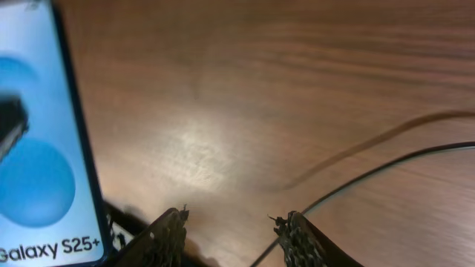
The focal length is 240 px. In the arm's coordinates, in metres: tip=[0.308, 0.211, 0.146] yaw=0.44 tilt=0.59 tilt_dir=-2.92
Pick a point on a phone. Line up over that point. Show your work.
Phone: at (55, 234)
Going straight down, the gripper lands at: (332, 126)
Error right in the image ≈ -0.118 m
Error up in the image ≈ -0.046 m
Image right, in the arm's axes = (cos(yaw), sin(yaw)) = (cos(0.44), sin(0.44)) = (0.905, 0.426)
Image up, in the arm's axes = (-sin(yaw), cos(yaw)) = (-0.426, 0.905)
Move = error right × image right + error up × image up = -0.118 × (0.905, 0.426) + (-0.046) × (-0.426, 0.905) = (-0.087, -0.092) m
Goal = tip + move = (0.308, 0.211) + (-0.087, -0.092) = (0.221, 0.119) m
Distance to move = √((-0.087)² + (-0.092)²) = 0.127 m
Lined up to begin with (within 0.02 m)? 0.127 ≥ 0.02, so no
